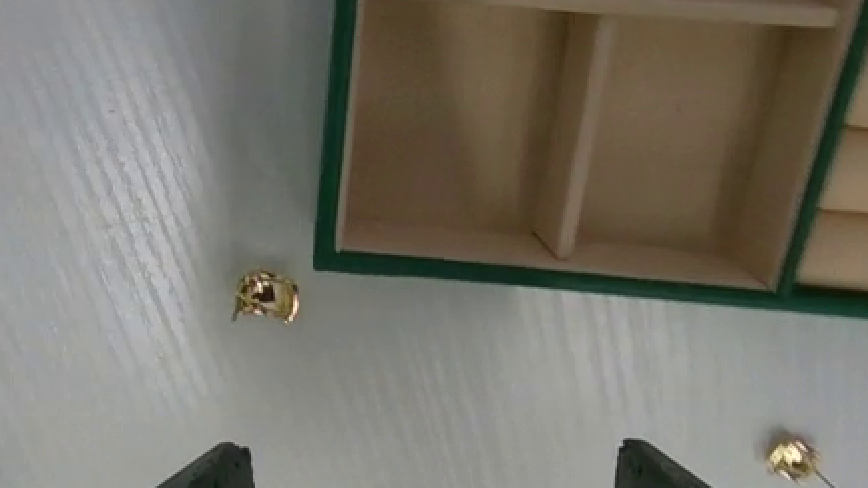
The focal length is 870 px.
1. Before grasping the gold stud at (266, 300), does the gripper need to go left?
yes
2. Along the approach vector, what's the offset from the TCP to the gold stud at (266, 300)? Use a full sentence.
The forward offset of the gold stud at (266, 300) from the gripper's fingertips along the tool axis is 1.6in.
